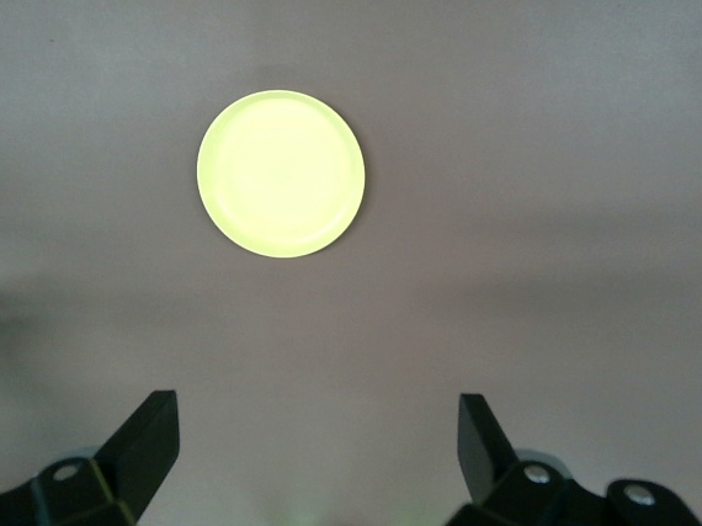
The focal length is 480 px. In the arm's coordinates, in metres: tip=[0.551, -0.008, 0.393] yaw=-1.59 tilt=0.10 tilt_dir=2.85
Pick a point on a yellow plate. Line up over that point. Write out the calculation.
Yellow plate: at (280, 168)
Where the gripper would land: (351, 215)
Gap right in the picture ≈ -0.079 m
Gap up in the picture ≈ 0.052 m
Picture right, in the arm's axes = (cos(yaw), sin(yaw)) = (cos(-1.59), sin(-1.59)) = (-0.019, -1.000)
Picture up, in the arm's axes = (-sin(yaw), cos(yaw)) = (1.000, -0.019)
Move = gap right * picture right + gap up * picture up = -0.079 * (-0.019, -1.000) + 0.052 * (1.000, -0.019) = (0.054, 0.078) m
Target = tip + move = (0.551, -0.008) + (0.054, 0.078) = (0.605, 0.070) m
Distance to move = sqrt(0.054^2 + 0.078^2) = 0.095 m
Lined up already (within 0.02 m)? 0.095 >= 0.02, so no
